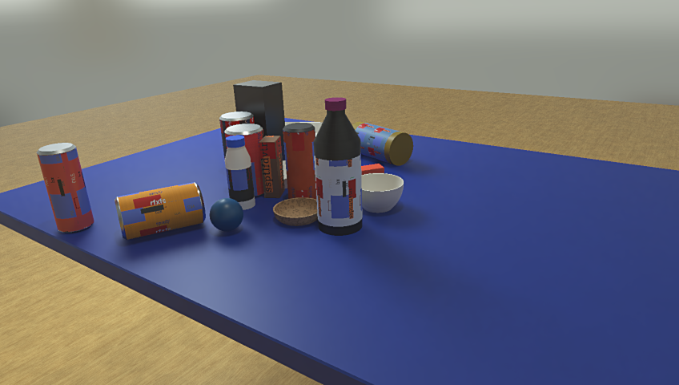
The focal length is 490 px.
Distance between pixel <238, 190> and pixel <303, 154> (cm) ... 12.5
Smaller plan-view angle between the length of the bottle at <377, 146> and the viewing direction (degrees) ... 37
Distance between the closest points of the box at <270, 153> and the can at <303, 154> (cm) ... 2.0
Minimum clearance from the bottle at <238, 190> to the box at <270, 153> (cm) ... 2.3
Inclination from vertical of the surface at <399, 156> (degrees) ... 0
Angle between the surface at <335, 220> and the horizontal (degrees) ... 90
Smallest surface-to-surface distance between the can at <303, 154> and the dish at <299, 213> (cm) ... 0.5
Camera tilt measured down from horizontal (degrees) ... 22
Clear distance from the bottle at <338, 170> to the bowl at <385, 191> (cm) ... 1.6
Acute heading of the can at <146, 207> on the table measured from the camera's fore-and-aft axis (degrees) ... 64
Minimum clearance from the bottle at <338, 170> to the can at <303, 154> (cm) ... 6.2
